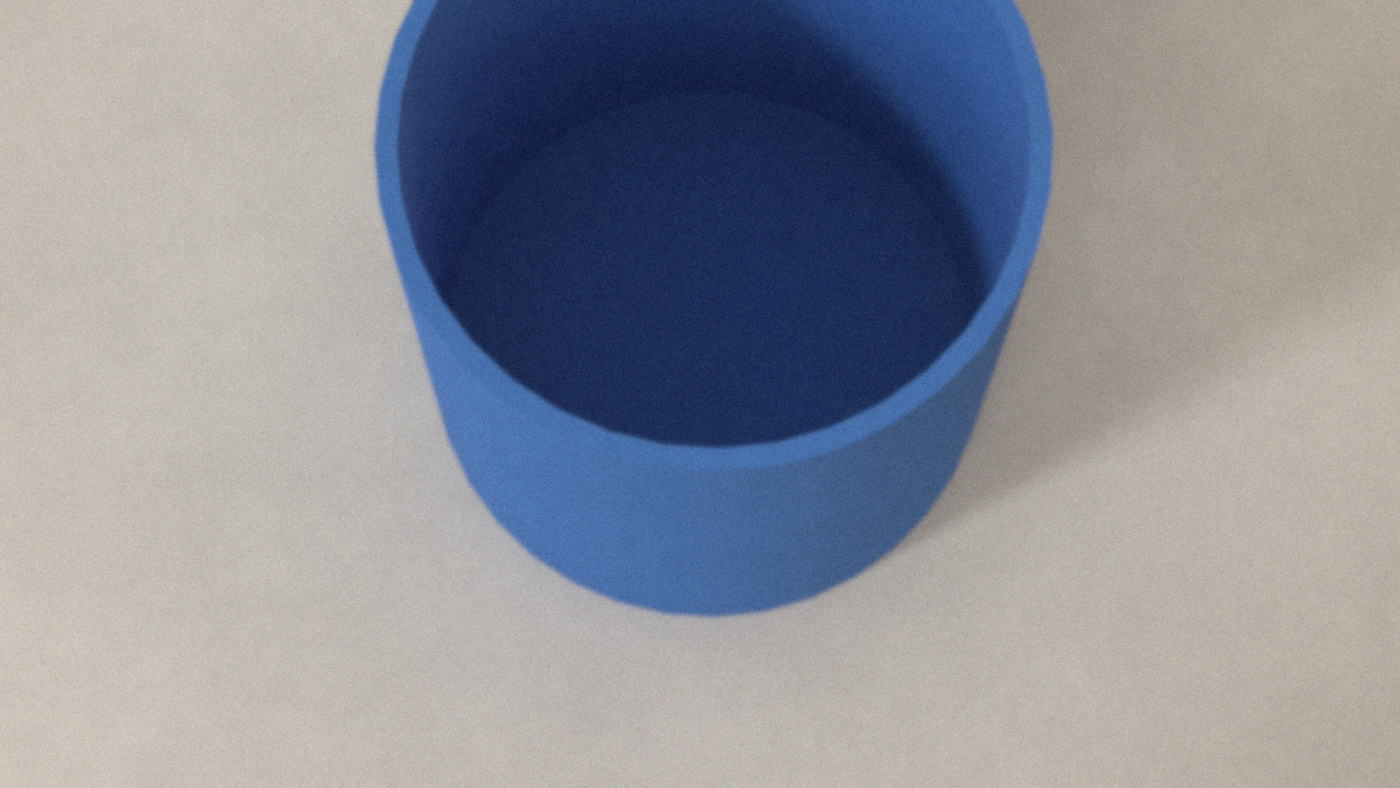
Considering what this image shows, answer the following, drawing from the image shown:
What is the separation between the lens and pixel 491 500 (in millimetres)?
503

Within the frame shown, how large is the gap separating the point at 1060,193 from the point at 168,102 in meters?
0.15

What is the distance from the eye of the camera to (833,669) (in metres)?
0.51

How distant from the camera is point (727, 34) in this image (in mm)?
506

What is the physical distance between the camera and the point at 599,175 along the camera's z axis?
0.53m

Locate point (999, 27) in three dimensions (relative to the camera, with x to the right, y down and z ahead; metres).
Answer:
(0.040, -0.049, 0.435)

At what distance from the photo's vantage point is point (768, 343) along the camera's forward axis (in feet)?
1.71

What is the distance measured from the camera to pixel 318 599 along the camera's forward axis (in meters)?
0.52

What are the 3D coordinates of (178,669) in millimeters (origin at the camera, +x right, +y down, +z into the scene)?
(-82, 43, 512)

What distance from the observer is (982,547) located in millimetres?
518

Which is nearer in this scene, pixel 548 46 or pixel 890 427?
pixel 890 427

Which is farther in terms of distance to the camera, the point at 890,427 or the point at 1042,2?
the point at 1042,2

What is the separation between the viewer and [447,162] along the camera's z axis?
18.99 inches

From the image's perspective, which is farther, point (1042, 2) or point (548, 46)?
point (1042, 2)

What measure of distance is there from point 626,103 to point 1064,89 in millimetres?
73

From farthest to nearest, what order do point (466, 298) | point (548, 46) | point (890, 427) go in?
point (466, 298)
point (548, 46)
point (890, 427)

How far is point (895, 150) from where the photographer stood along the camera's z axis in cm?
52.2

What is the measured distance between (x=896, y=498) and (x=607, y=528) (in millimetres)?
44

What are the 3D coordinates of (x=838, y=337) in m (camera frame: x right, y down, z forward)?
(0.022, -0.009, 0.522)

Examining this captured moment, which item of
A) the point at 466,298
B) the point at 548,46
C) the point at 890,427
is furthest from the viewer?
the point at 466,298

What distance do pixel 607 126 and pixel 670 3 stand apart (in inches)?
1.67

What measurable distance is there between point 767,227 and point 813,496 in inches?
3.72

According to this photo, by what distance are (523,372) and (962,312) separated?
71 mm
